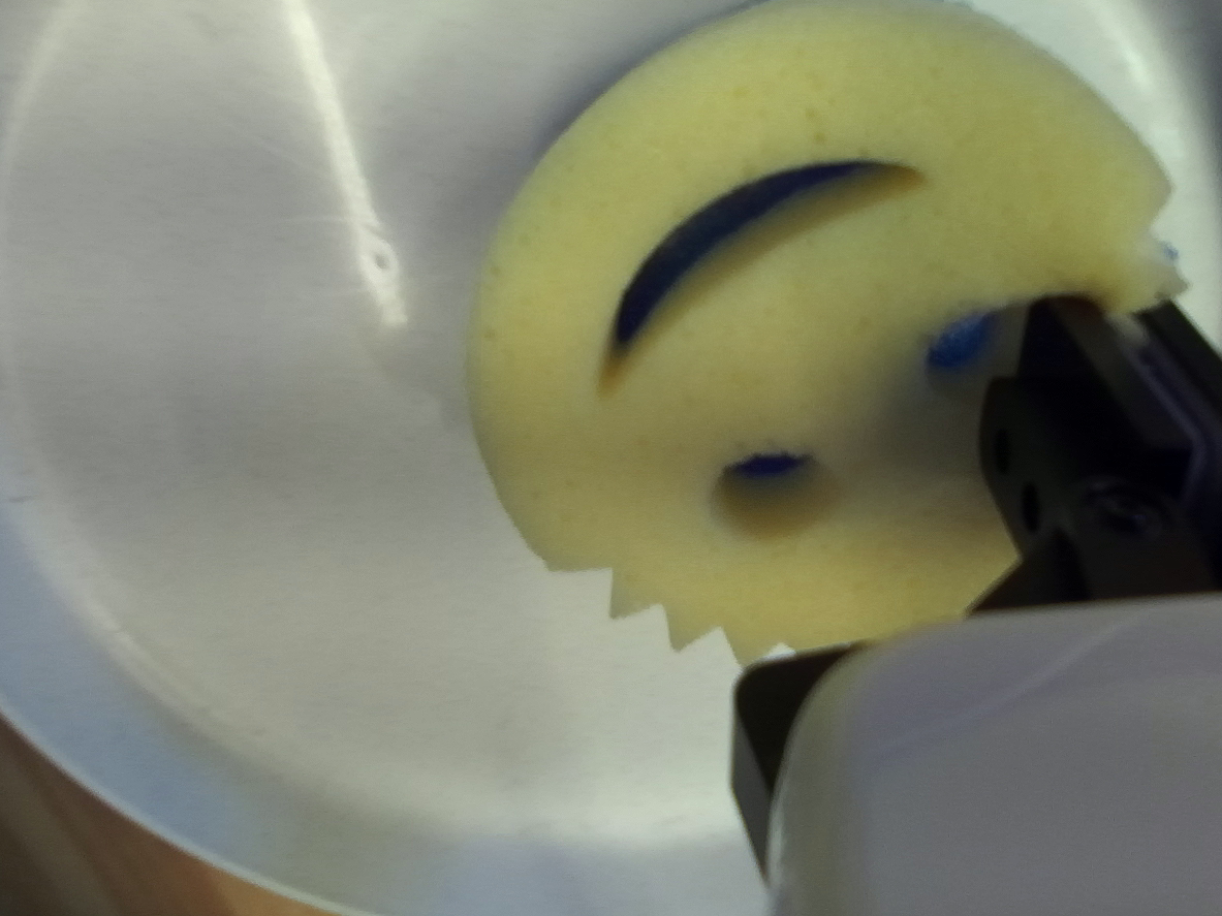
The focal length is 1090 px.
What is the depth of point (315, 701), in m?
0.228
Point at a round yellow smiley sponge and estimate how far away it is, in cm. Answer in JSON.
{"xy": [729, 456], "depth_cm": 16.0}
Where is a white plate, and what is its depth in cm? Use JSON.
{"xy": [240, 23], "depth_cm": 16.3}
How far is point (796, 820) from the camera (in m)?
0.072
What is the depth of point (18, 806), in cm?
24.0
